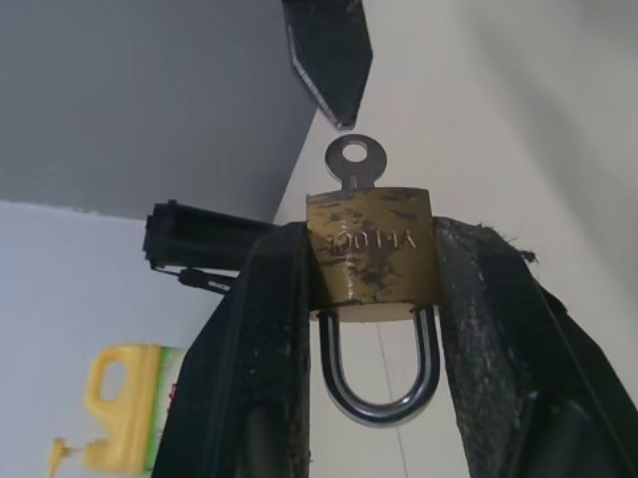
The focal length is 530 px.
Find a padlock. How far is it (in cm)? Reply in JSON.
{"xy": [371, 233], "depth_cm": 9.2}
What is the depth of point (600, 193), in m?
0.20
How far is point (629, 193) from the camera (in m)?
0.18
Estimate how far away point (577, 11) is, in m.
0.23
